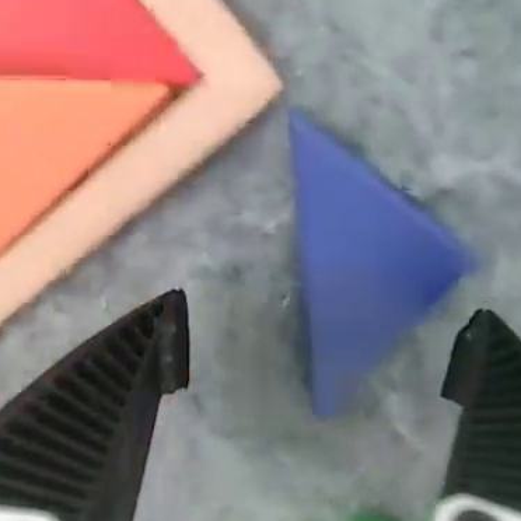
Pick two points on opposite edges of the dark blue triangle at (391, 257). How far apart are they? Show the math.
True size: about 3.7 cm
Edge pixels: (297, 263), (470, 253)
Size in pixels = sqrt((470 - 297)^2 + (263 - 253)^2) = 173 px
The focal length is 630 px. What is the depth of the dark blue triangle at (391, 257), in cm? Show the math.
Distance = focal length * true size / size in pixels = 630 * 3.7 / 173 = 13.5 cm
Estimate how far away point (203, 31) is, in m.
0.115
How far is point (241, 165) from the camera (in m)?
0.131
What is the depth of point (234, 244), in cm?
13.8
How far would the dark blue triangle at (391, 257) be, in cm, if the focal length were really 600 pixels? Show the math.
Distance = focal length * true size / size in pixels = 600 * 3.7 / 173 = 12.8 cm
